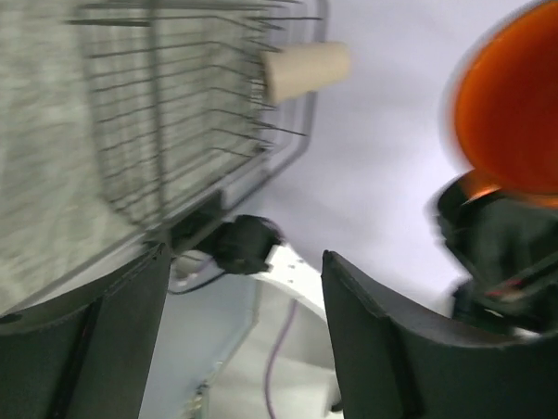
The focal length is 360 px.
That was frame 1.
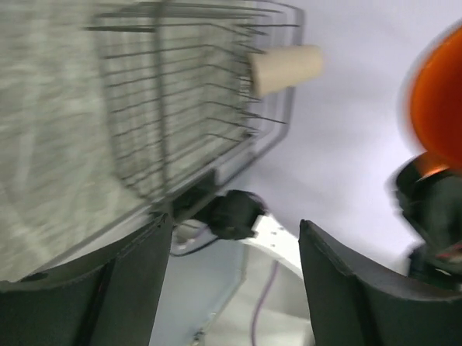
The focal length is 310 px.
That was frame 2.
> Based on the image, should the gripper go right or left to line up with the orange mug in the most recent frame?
right
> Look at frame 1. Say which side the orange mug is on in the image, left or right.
right
